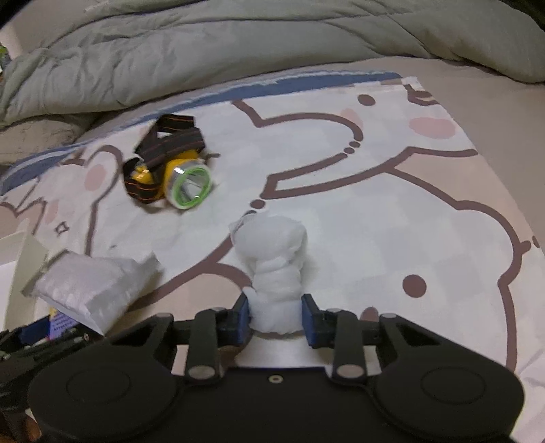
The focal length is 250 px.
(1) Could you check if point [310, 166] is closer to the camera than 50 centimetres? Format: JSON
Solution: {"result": true}
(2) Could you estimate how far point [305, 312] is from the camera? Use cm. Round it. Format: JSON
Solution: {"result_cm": 12}
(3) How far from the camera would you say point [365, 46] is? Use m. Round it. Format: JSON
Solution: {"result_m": 0.39}
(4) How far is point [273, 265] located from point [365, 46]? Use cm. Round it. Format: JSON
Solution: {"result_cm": 52}
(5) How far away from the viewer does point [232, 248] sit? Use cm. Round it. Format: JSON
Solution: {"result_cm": 21}
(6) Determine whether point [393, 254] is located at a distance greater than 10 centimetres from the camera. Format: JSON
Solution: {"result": true}
